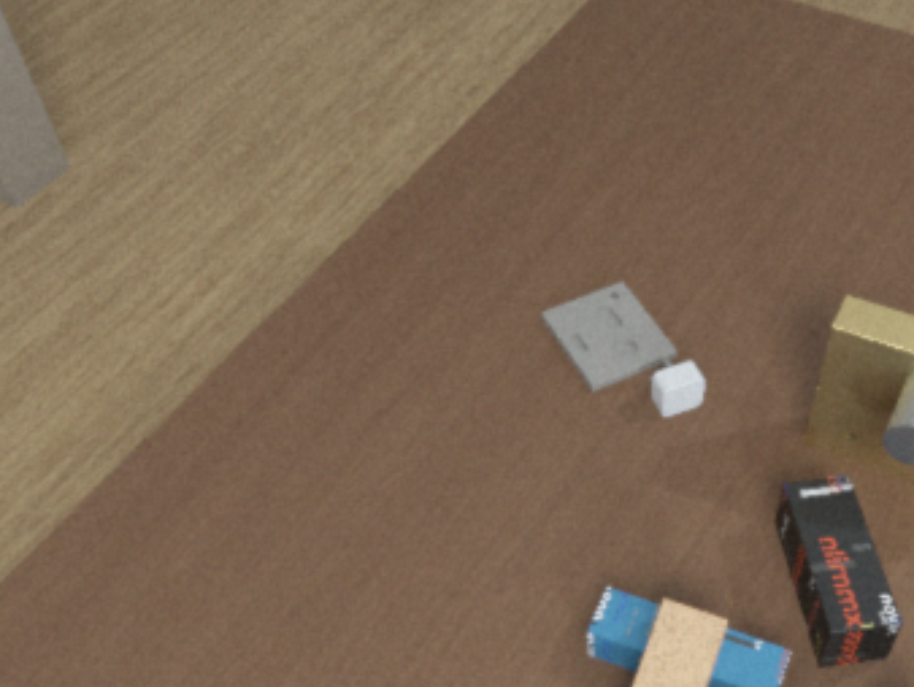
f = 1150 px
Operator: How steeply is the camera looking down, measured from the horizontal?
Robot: 47 degrees.
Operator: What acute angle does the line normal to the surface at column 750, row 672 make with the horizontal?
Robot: 89 degrees.
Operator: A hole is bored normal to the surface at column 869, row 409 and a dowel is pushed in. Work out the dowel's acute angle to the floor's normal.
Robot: 90 degrees.
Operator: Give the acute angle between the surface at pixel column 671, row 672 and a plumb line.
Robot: 70 degrees.
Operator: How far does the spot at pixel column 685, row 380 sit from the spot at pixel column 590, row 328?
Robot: 12.1 cm.
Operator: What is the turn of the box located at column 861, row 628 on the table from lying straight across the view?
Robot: 85 degrees.
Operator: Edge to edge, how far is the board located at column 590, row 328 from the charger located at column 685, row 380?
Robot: 1.6 cm.
